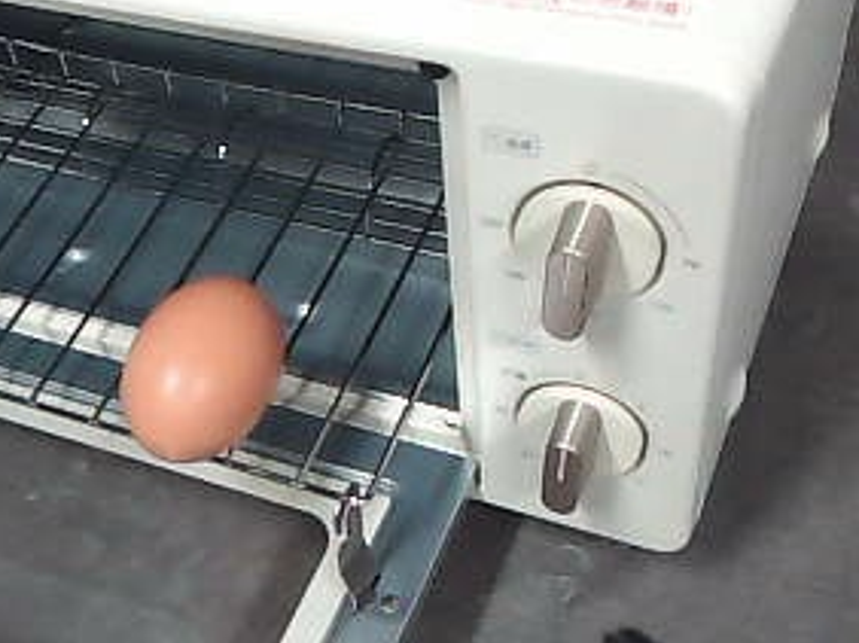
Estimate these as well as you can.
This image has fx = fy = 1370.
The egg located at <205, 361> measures 2in across.
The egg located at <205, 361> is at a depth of 16in.
